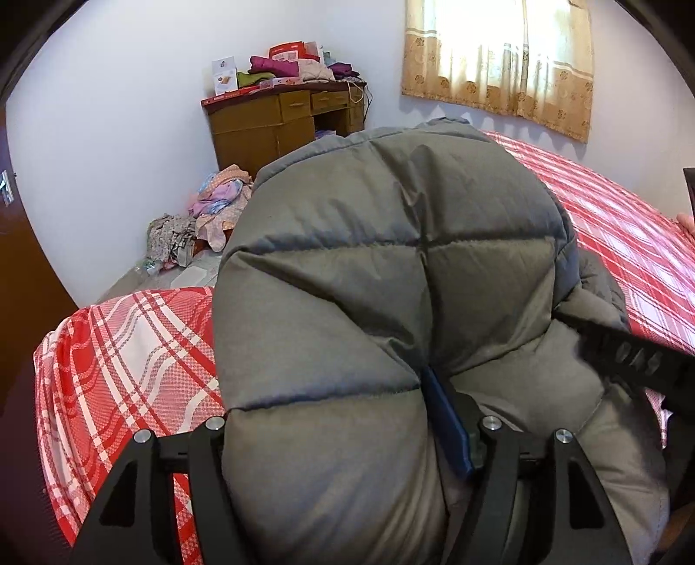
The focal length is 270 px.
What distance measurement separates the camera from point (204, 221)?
1225mm

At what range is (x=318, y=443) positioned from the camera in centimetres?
6.4

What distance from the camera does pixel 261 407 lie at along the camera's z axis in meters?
0.071

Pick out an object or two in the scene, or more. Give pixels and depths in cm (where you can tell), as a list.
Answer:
- curtain (500, 57)
- wooden desk (278, 122): 110.7 cm
- brown door (26, 261)
- thick grey puffer jacket (391, 261): 9.8 cm

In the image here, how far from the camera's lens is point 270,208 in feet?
0.329

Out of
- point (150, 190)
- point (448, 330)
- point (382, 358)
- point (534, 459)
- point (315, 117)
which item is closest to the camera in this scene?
point (534, 459)

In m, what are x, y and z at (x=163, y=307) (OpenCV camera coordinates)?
(-0.156, 0.008, 0.183)

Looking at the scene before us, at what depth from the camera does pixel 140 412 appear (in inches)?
4.72

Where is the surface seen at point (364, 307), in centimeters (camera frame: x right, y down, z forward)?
(0.5, 0.4, 9.4)

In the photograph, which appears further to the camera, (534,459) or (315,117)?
(315,117)

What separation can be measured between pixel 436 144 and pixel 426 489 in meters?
0.137

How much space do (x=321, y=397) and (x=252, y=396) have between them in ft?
0.068

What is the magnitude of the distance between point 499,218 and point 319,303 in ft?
0.282

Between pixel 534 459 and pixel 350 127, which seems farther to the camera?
pixel 350 127

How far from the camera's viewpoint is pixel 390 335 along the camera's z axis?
0.098m

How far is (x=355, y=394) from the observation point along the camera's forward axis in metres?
0.078

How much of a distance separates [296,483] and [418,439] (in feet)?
0.137

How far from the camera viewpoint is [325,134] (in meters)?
1.580
